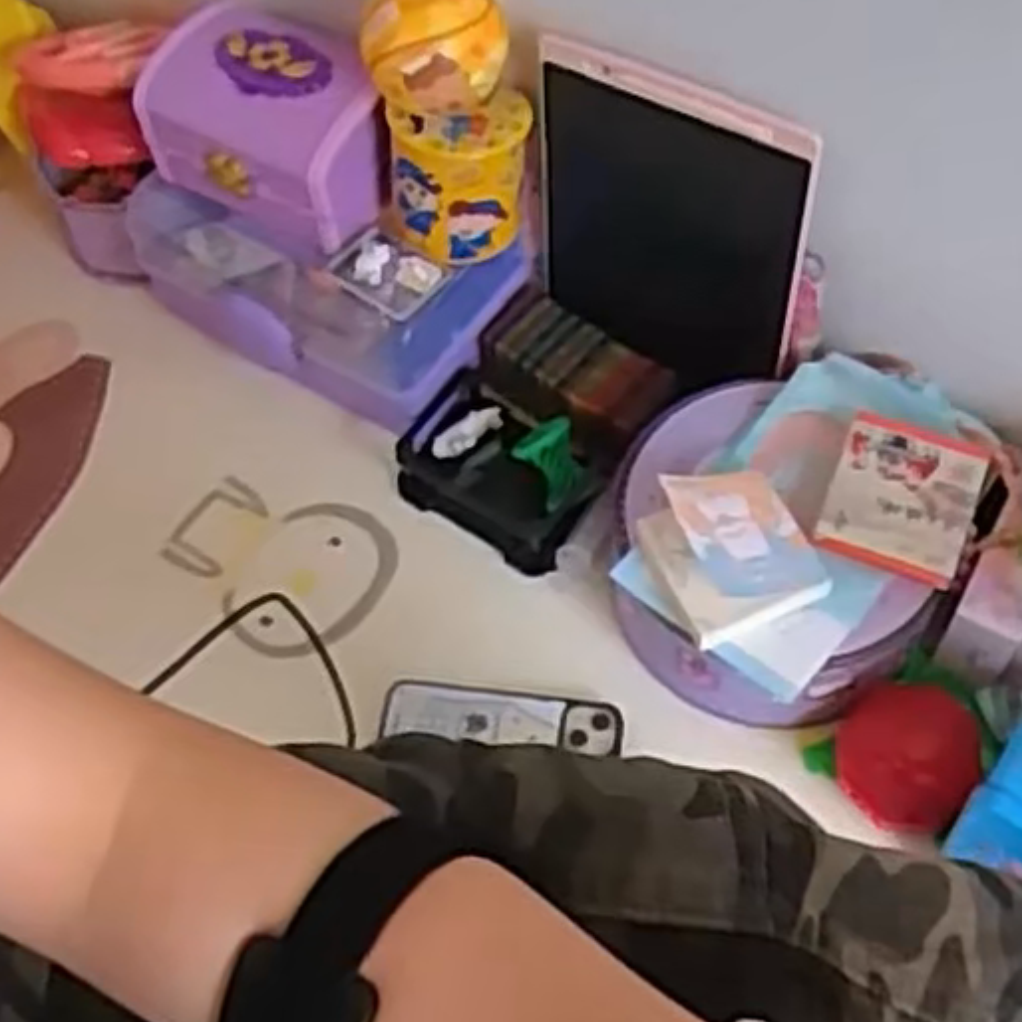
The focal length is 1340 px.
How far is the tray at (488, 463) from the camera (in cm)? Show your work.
Opposite edges: (416, 420), (580, 521)
Physical size ≈ 13.7 cm
Size in pixels = √((580 − 416)² + (521 − 420)²) = 193 px
Depth = focal length × physical size / size in pixels = 1340 × 13.7 / 193 = 95.1 cm
